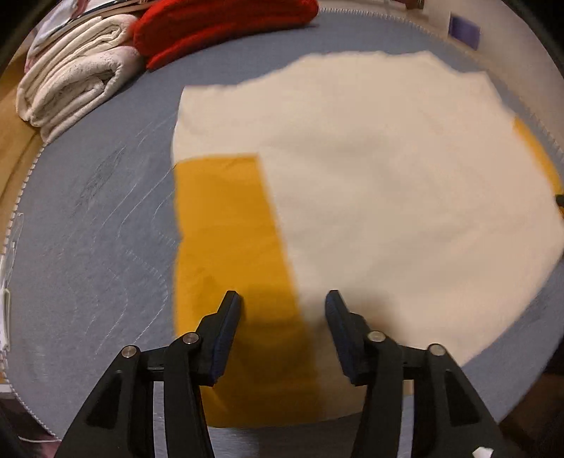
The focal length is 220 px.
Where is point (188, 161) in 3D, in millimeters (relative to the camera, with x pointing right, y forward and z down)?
(-76, 159, -62)

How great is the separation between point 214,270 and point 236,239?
2.3 centimetres

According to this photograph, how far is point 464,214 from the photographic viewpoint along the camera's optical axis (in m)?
0.113

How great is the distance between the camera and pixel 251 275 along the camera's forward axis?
0.120 meters

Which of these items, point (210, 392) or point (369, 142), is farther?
point (369, 142)

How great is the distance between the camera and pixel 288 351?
106 millimetres

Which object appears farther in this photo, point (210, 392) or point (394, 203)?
point (394, 203)

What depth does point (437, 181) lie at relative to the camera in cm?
12.5

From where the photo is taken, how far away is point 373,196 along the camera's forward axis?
129mm

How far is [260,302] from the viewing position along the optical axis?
11.4 centimetres

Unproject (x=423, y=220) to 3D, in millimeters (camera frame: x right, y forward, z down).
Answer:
(90, 118, -11)

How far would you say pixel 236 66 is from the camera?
34.1cm

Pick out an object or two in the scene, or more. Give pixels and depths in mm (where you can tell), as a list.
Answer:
- large cream garment [387,183]: 131 mm
- folded red blanket [219,25]
- grey-blue quilted bed [88,246]
- folded white blanket [73,88]

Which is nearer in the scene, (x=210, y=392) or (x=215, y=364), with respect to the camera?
(x=215, y=364)

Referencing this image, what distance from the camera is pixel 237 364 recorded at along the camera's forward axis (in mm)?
105

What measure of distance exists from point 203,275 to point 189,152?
4.30 inches

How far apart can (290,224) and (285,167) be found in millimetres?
43

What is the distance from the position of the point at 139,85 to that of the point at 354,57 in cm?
58.2
